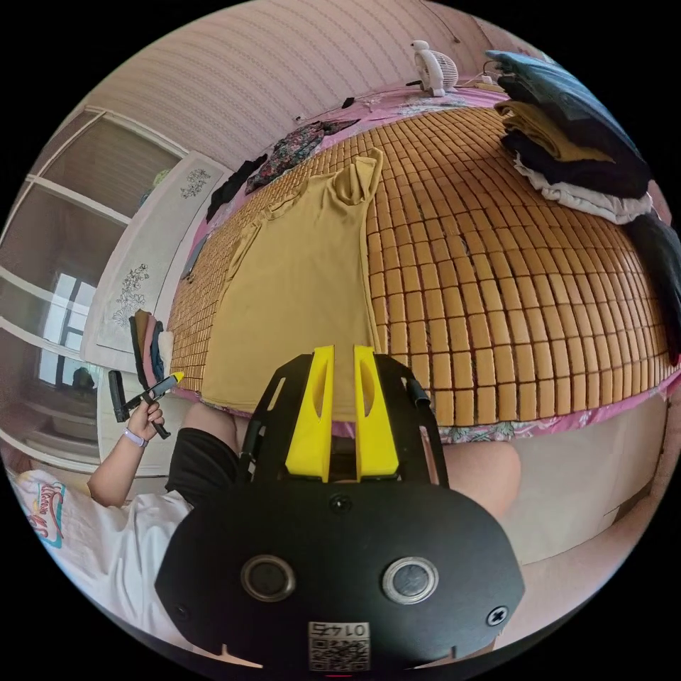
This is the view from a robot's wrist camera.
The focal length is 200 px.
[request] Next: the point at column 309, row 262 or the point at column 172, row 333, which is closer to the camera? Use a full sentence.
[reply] In this photo, of the point at column 309, row 262 and the point at column 172, row 333, the one closer to the camera is the point at column 309, row 262.
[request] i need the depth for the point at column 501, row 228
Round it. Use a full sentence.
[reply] The range from the camera to the point at column 501, row 228 is 17 cm.
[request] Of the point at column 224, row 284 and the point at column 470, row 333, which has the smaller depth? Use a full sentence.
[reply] Of the two, the point at column 224, row 284 and the point at column 470, row 333, the one nearest the camera is the point at column 470, row 333.
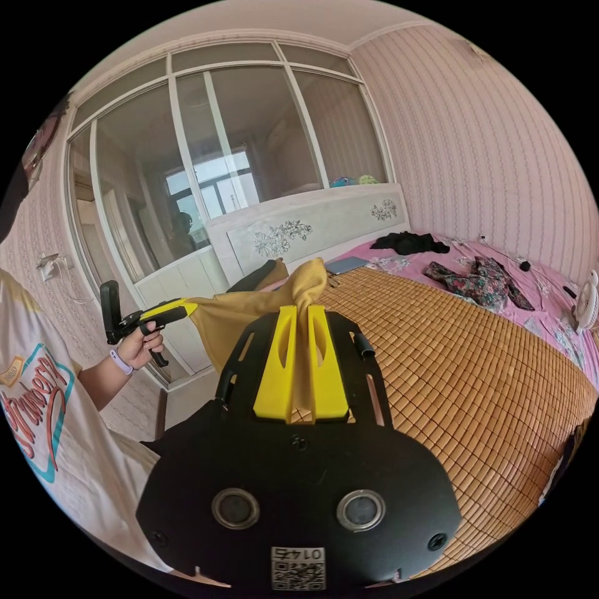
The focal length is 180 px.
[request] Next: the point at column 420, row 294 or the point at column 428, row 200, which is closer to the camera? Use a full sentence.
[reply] In this photo, of the point at column 420, row 294 and the point at column 428, row 200, the one closer to the camera is the point at column 420, row 294.
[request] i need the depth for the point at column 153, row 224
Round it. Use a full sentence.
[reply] The range from the camera to the point at column 153, row 224 is 74 cm.
